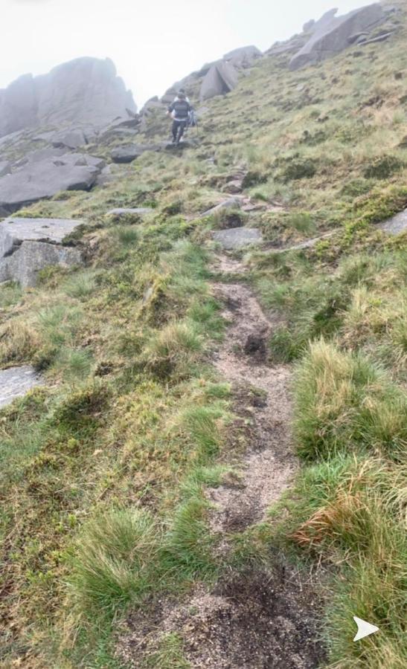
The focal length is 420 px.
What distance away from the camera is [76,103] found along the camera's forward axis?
69.6m

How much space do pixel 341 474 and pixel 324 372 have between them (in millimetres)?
1352

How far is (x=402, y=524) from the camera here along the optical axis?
2.77m

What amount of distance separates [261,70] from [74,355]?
162ft

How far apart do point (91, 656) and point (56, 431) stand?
9.35 ft

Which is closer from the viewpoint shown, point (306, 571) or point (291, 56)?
point (306, 571)

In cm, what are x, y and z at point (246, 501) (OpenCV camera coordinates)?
(37, 145, 360)

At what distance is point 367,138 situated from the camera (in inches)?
523

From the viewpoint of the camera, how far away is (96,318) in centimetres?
812

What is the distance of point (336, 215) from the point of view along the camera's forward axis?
31.6ft

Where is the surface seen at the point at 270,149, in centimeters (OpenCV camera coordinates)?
(283, -782, 1756)

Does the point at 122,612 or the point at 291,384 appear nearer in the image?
the point at 122,612

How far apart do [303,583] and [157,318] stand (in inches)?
195

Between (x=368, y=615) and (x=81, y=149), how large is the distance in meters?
40.1

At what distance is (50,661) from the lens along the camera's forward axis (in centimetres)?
287

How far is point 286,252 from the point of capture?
891 centimetres

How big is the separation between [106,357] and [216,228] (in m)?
6.29

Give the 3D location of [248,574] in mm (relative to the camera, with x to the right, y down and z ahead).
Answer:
(329, 1738, 3010)

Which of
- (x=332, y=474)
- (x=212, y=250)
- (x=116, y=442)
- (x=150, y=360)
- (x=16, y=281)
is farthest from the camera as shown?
(x=16, y=281)

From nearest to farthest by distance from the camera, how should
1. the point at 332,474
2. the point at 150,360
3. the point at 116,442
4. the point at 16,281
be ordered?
the point at 332,474, the point at 116,442, the point at 150,360, the point at 16,281

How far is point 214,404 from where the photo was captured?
488cm

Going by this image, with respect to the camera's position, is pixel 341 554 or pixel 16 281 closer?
pixel 341 554

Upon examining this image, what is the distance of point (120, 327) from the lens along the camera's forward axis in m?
7.48
